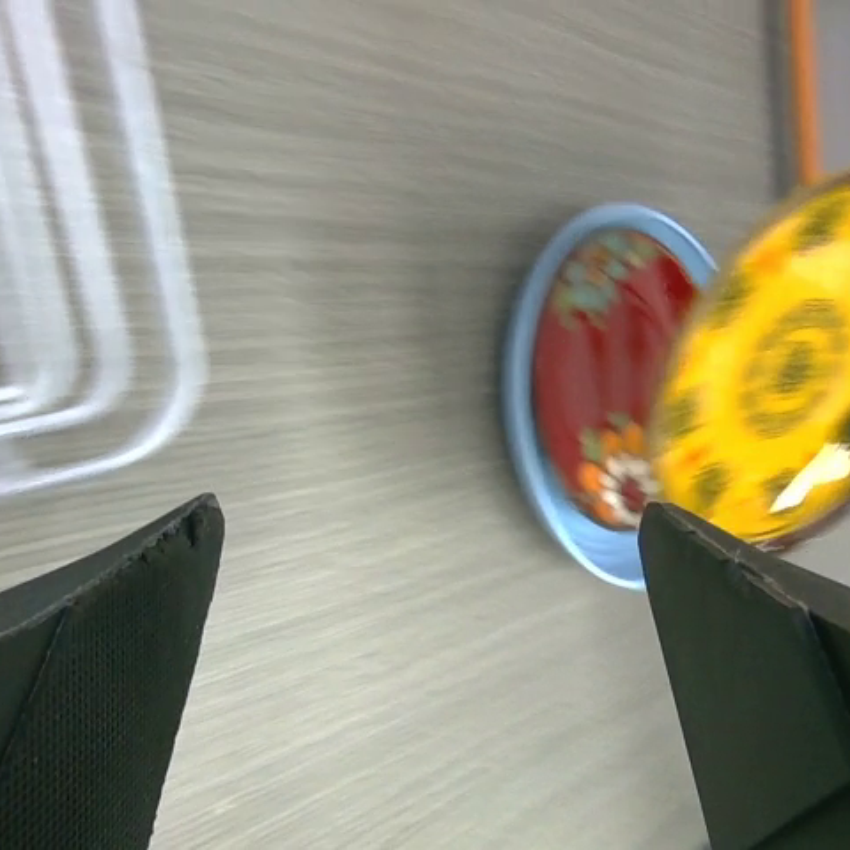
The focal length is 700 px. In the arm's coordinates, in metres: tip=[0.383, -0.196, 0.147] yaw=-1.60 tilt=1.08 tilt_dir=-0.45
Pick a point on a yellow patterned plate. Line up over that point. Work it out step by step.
Yellow patterned plate: pixel (831, 317)
Going straight down, the gripper lands at: (220, 495)
Offset right in the image ≈ 0.177 m
Offset up in the image ≈ 0.066 m
Image right, in the arm's axes = (cos(yaw), sin(yaw)) = (cos(-1.60), sin(-1.60)) = (-0.029, -1.000)
Image up, in the arm's axes = (-sin(yaw), cos(yaw)) = (1.000, -0.029)
Move = offset right · image right + offset up · image up = 0.177 · (-0.029, -1.000) + 0.066 · (1.000, -0.029) = (0.061, -0.179) m
Goal = tip + move = (0.383, -0.196) + (0.061, -0.179) = (0.444, -0.375) m
Distance to move = √(0.061² + (-0.179)²) = 0.189 m
Lined up to begin with (within 0.02 m)? 0.189 ≥ 0.02, so no
